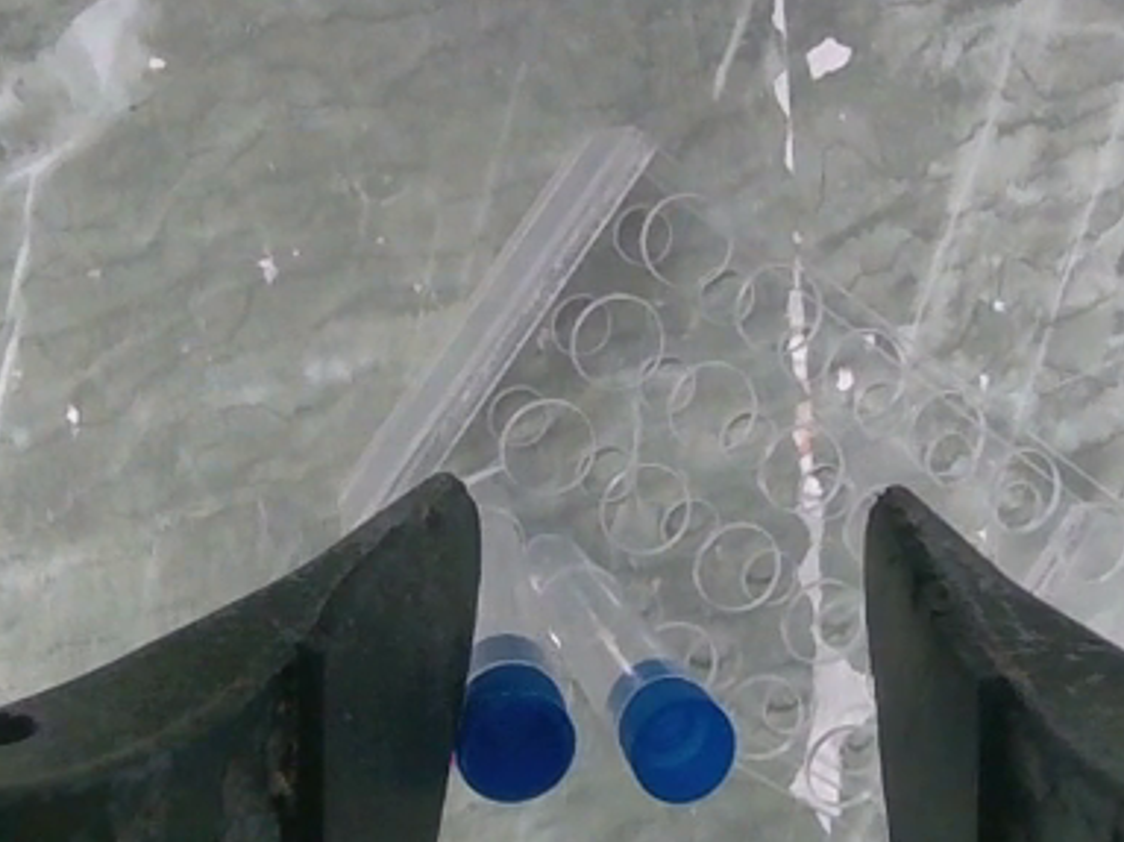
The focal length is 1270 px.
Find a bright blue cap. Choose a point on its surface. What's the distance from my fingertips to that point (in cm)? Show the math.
Where the fingertips would meet: at (669, 500), depth ≈ 14.9 cm
Bright blue cap: at (676, 731), depth ≈ 14.5 cm
Ahead = object depth − fingertip depth = 14.5 − 14.9 = -0.4 cm
Right of the fingertips ≈ 0.1 cm
Down from the fingertips ≈ 2.6 cm
Total distance = √(ahead² + right² + down²) = √((-0.4)² + 0.1² + 2.6²) = 2.6 cm
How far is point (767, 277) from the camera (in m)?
0.235
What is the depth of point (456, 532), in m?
0.136
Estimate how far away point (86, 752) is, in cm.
7.0
